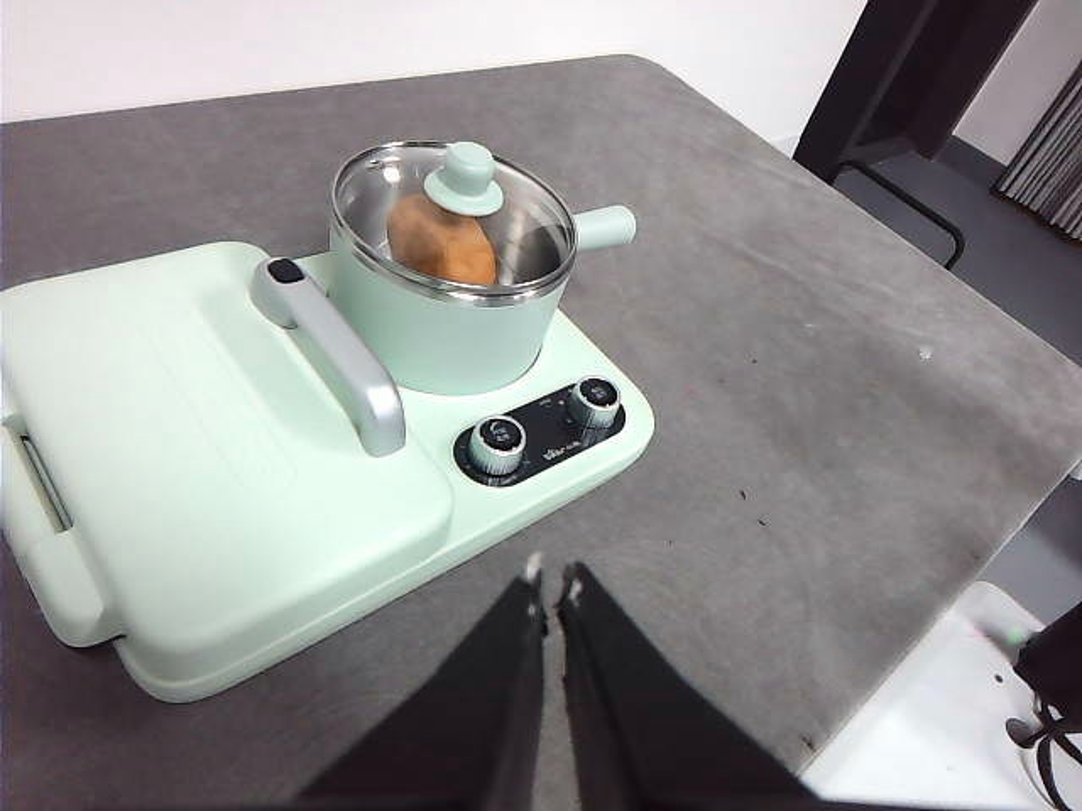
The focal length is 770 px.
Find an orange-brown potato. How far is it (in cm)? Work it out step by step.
Location: (442, 244)
Opposite edges: (389, 218), (495, 268)
Size in pixels = √((495 - 389)² + (268 - 218)²) = 117 px
Real size ≈ 7.8 cm
Distance = focal length · real size / size in pixels = 770 · 7.8 / 117 = 51.3 cm
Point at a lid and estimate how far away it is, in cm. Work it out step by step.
Location: (528, 227)
Opposite edges: (333, 223), (572, 223)
Size in pixels = 572 - 333 = 239 px
Real size ≈ 15.5 cm
Distance = focal length · real size / size in pixels = 770 · 15.5 / 239 = 49.9 cm
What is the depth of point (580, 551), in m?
0.515
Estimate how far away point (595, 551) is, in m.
0.519
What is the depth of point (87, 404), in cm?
39.1
